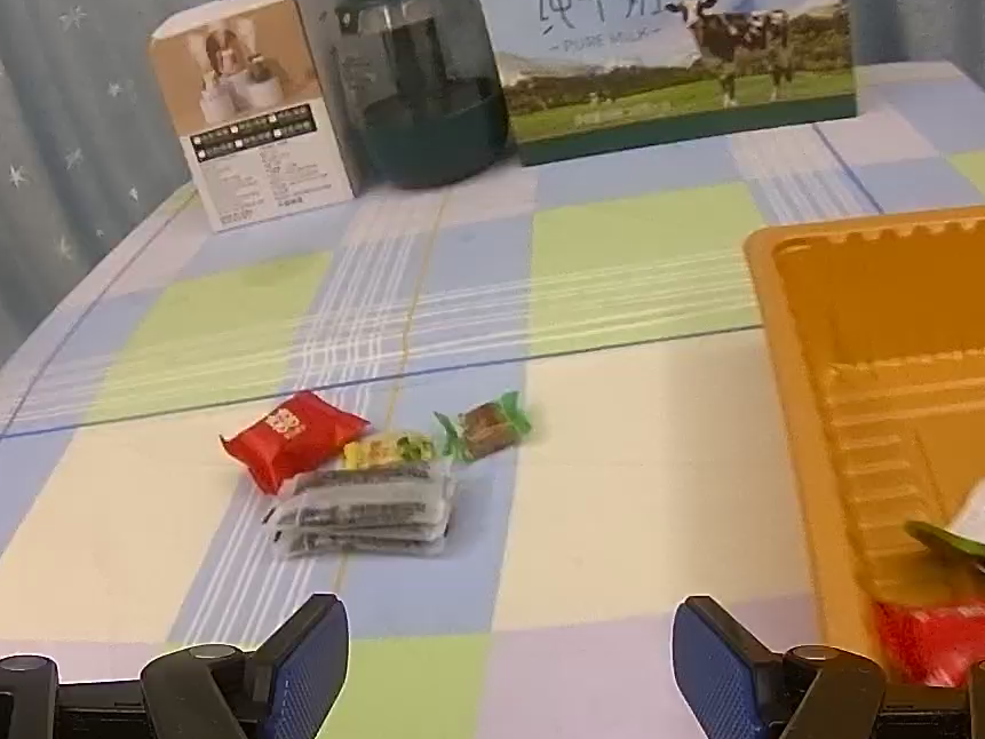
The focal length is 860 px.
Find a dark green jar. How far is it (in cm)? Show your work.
Pixel: (422, 81)
Opposite edges: (344, 102), (490, 60)
Size in the image = √((490 - 344)² + (102 - 60)²) = 152 px
Physical size ≈ 11.9 cm
Depth = focal length × physical size / size in the image = 860 × 11.9 / 152 = 67.3 cm
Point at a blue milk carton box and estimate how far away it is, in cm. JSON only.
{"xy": [662, 13], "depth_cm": 58.3}
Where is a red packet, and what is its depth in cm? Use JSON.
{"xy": [293, 438], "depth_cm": 40.9}
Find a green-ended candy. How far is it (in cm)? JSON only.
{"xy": [485, 427], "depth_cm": 39.8}
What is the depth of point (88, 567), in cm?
40.1
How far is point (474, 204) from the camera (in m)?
0.629
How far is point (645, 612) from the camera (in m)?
0.308
